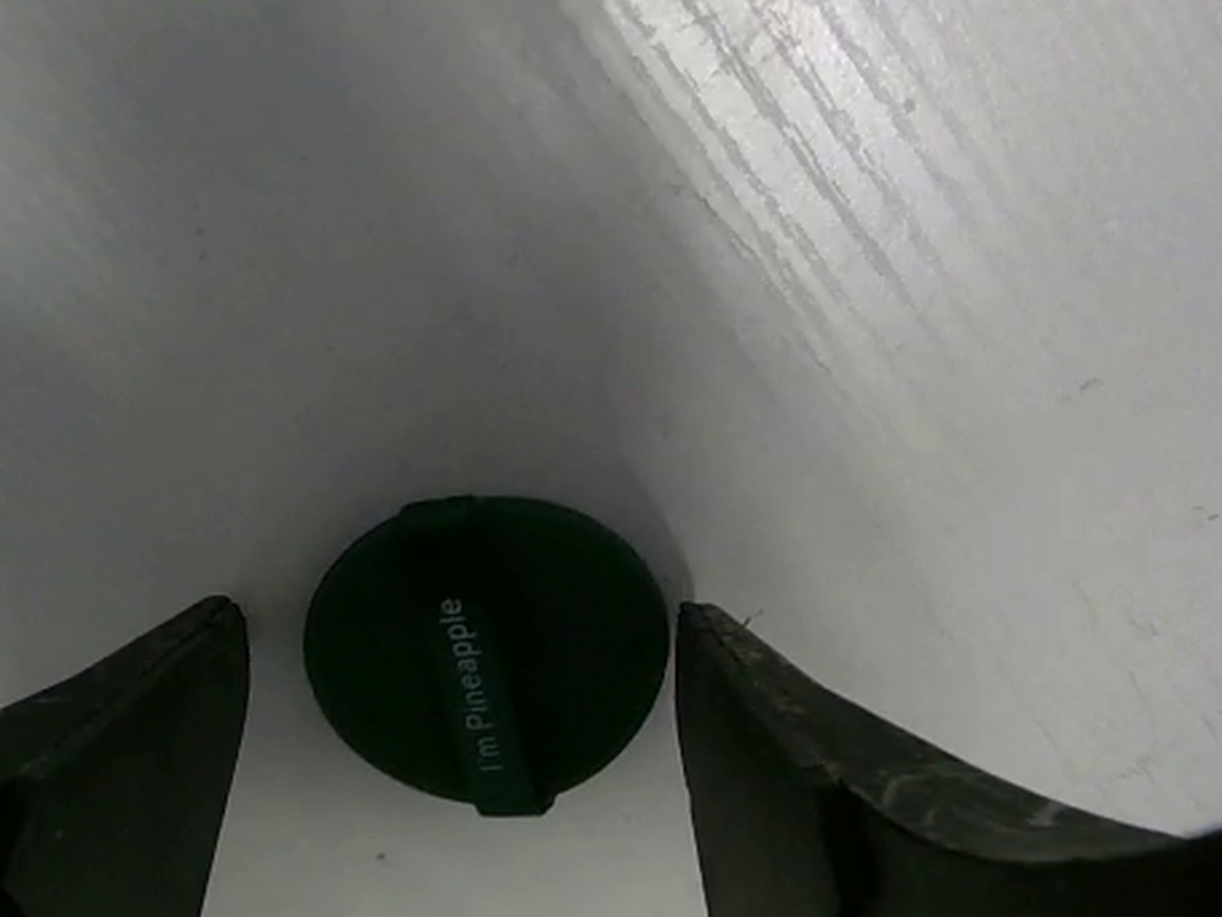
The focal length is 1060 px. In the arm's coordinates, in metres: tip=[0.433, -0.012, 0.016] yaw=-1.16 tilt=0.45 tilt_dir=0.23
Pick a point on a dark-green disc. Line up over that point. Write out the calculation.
Dark-green disc: at (483, 652)
Spot straight below the gripper: (456, 624)
Error right in the image ≈ 0.004 m
Error up in the image ≈ -0.001 m
Image right, in the arm's axes = (cos(yaw), sin(yaw)) = (cos(-1.16), sin(-1.16)) = (0.399, -0.917)
Image up, in the arm's axes = (-sin(yaw), cos(yaw)) = (0.917, 0.399)
Move = error right × image right + error up × image up = 0.004 × (0.399, -0.917) + (-0.001) × (0.917, 0.399) = (0.001, -0.004) m
New position = tip + move = (0.433, -0.012) + (0.001, -0.004) = (0.434, -0.016) m
Distance to move = √(0.001² + (-0.004)²) = 0.004 m
Lined up before moving (within 0.02 m)? 0.004 < 0.02, so yes
